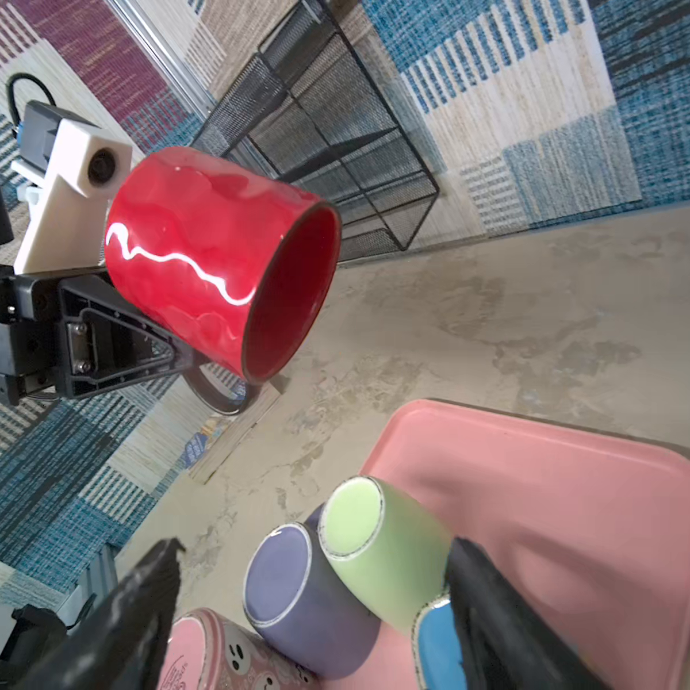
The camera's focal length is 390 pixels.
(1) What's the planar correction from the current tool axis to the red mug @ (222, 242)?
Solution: 0.034 metres to the left, 0.050 metres up.
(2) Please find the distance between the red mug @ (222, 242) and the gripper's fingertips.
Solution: 0.110 metres.
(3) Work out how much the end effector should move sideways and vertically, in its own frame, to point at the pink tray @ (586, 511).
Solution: 0.196 metres to the right, 0.137 metres down.
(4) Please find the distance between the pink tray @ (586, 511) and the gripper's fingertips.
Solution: 0.272 metres.
